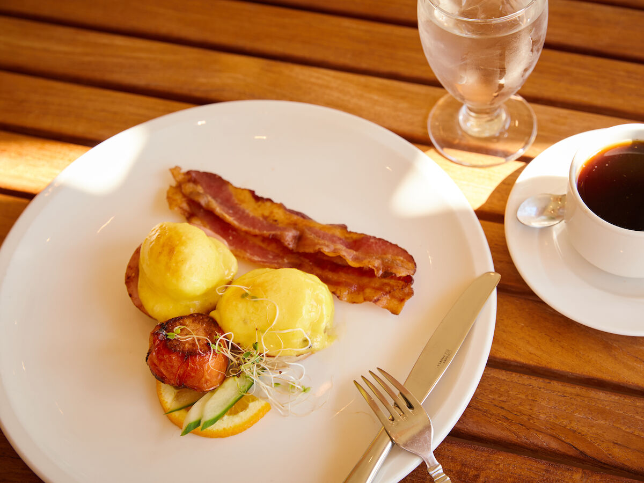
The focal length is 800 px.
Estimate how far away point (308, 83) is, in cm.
60.7
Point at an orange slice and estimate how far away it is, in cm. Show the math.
Location: (226, 423)
Opposite edges: (159, 401), (260, 419)
Apparent size = √((260 - 159)² + (419 - 401)²) = 103 px
Physical size ≈ 5.8 cm
Depth = focal length · physical size / apparent size = 800 · 5.8 / 103 = 45.0 cm
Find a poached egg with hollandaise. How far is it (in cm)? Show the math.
Location: (277, 312)
Opposite edges: (216, 305), (332, 318)
Apparent size = √((332 - 216)² + (318 - 305)²) = 117 px
Physical size ≈ 6.8 cm
Depth = focal length · physical size / apparent size = 800 · 6.8 / 117 = 46.5 cm
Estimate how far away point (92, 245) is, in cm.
52.7
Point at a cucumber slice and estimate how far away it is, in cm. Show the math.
Location: (225, 399)
Opposite edges: (202, 429), (246, 376)
Apparent size = √((246 - 202)² + (429 - 376)²) = 69 px
Physical size ≈ 3.9 cm
Depth = focal length · physical size / apparent size = 800 · 3.9 / 69 = 45.2 cm
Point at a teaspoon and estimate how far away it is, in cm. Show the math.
Location: (541, 210)
Opposite edges: (516, 217), (564, 204)
Apparent size = √((564 - 516)² + (217 - 204)²) = 50 px
Physical size ≈ 3.1 cm
Depth = focal length · physical size / apparent size = 800 · 3.1 / 50 = 49.6 cm
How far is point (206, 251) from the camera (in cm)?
48.7
